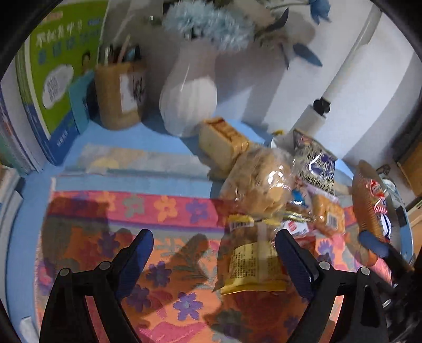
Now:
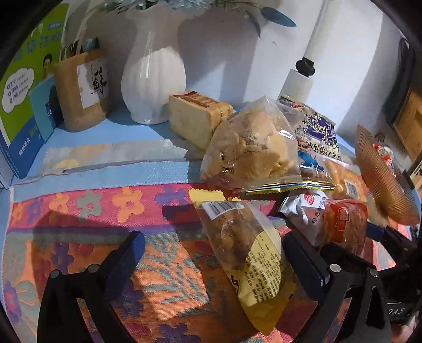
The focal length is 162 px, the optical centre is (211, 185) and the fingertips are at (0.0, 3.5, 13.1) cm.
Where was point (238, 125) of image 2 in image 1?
[252, 169]
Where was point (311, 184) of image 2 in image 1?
[296, 216]
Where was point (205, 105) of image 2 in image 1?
[230, 138]
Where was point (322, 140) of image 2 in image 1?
[320, 175]
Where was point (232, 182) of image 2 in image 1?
[240, 208]
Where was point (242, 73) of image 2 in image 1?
[266, 99]
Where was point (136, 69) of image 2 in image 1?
[175, 91]
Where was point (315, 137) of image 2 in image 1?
[314, 171]
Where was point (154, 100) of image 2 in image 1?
[187, 119]
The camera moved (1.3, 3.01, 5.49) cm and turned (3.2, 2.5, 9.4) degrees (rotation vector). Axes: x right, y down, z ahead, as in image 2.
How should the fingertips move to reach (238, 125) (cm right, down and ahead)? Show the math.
In image 1: (252, 169)
Lens distortion: too large to triangulate
Estimated depth ~ 11.3 cm
Right of the camera ~ 2.0 cm
Down from the camera ~ -4.4 cm
Offset = (right, down, depth) - fingertips = (2.0, -4.4, 11.3) - (0.0, 3.5, 13.1) = (2.0, -7.9, -1.8) cm
Between the fingers? no
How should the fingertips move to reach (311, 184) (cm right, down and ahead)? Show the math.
In image 1: (296, 216)
Lens distortion: too large to triangulate
Estimated depth ~ 12.1 cm
Right of the camera ~ 8.6 cm
Down from the camera ~ 0.0 cm
Offset = (right, down, depth) - fingertips = (8.6, 0.0, 12.1) - (0.0, 3.5, 13.1) = (8.6, -3.5, -1.0) cm
Between the fingers? no
